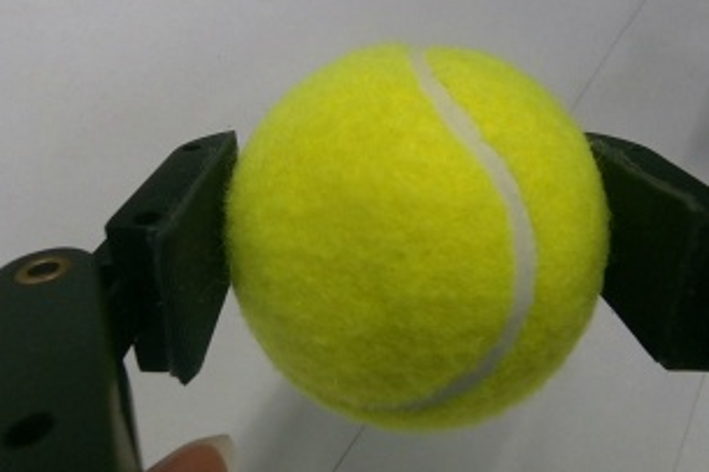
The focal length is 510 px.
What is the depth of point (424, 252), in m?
0.07
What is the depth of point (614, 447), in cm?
16.7
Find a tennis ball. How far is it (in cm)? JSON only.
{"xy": [417, 203], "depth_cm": 7.4}
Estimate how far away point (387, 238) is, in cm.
7.5
